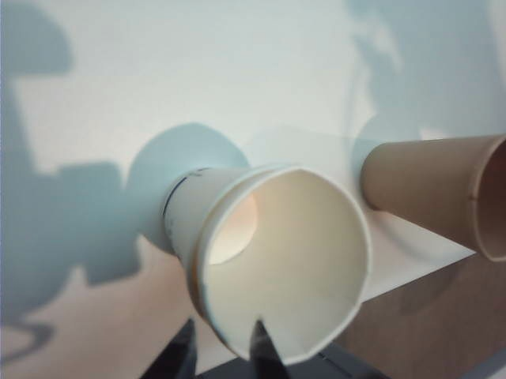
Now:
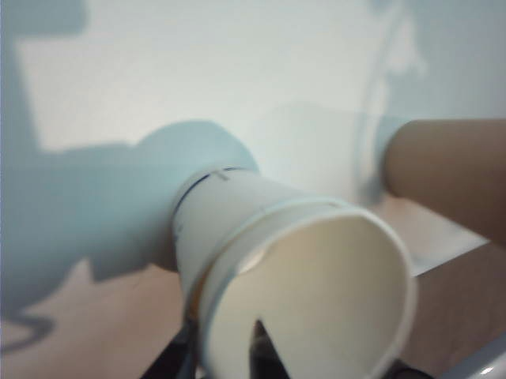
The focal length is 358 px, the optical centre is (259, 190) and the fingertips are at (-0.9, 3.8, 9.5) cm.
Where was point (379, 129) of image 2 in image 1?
[354, 150]
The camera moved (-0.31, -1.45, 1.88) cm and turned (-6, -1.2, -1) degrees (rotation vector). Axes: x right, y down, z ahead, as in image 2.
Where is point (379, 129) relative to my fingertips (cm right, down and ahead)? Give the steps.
Match in image 1: (354, 150)
Lens distortion: small
Corrected for the turn = (354, 150) rotated by (6, 1.2, 1) degrees = (365, 113)
Parallax in y = 113 - 129 = -16 px
Pixels from centre = 113 - 190 = -77 px
Depth = (focal length * move down - pixels from centre * move ahead) / parallax = (358 * (-1.45) - (-77) * 1.88) / (-16) = (-519.1 - (-144.76)) / (-16) = -374.34 / (-16) = 23.4 cm
Right of the camera = (x - centre x) * depth / focal length = (379 - 259) * 23.4 / 358 = 7.8 cm
Down from the camera = (y - centre y) * depth / focal length = (129 - 190) * 23.4 / 358 = -4.0 cm
From the fingertips = (right, down, depth) - fingertips = (7.8, -4.0, 23.4) - (-0.9, 3.8, 9.5) = (8.7, -7.8, 13.9) cm
Between the fingers? no
